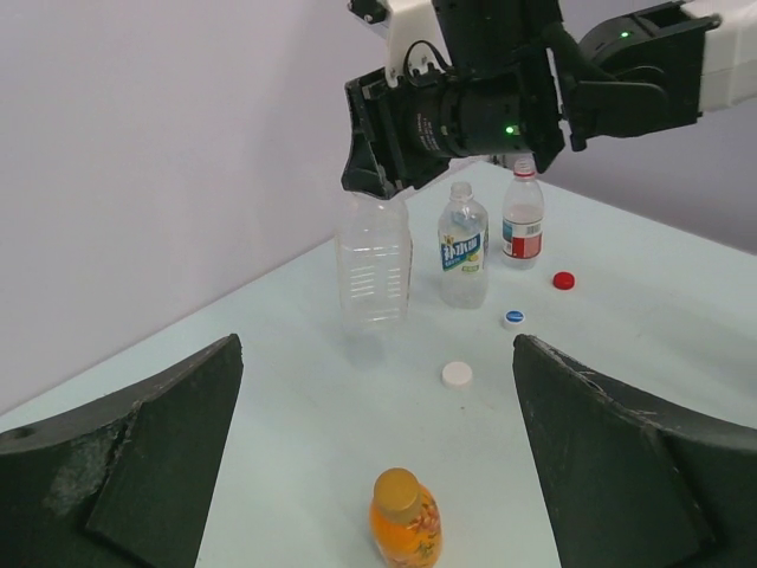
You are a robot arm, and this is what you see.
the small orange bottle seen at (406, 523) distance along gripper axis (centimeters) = 1.2
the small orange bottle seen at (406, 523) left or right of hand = right
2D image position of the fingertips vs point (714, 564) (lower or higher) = higher
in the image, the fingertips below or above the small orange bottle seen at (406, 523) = above
